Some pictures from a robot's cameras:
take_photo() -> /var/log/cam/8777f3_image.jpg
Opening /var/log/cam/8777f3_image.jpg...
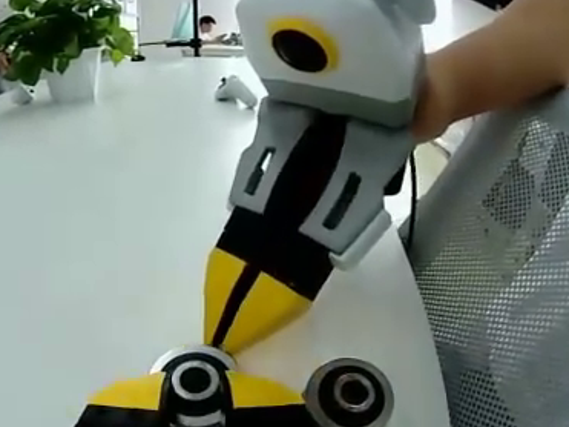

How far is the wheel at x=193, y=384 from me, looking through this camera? Around 119 millimeters.
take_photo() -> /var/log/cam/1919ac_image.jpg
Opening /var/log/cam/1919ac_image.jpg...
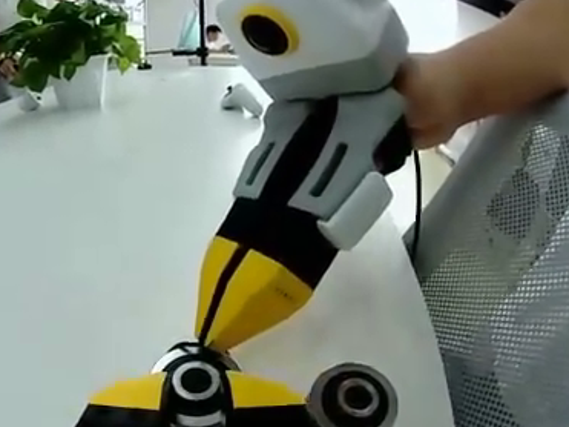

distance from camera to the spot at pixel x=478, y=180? Around 233 millimeters.
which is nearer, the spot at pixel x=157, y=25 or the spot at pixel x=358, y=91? The spot at pixel x=358, y=91.
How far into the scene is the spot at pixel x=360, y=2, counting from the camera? Around 111 millimeters.
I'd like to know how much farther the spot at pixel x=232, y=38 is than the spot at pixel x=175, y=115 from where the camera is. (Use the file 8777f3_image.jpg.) Around 3534 millimeters.
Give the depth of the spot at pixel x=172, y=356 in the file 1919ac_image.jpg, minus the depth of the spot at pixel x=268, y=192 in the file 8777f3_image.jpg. -25 millimeters.
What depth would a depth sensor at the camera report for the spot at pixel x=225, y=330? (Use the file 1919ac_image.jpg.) Around 122 millimeters.
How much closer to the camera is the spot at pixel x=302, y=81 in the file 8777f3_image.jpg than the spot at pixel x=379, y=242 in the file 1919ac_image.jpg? 137 millimeters.
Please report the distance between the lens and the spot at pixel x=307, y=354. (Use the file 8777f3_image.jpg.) Around 159 millimeters.
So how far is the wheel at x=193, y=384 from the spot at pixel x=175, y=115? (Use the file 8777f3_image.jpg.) Around 487 millimeters.
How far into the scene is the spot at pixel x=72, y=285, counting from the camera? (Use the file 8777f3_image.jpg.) Around 166 millimeters.
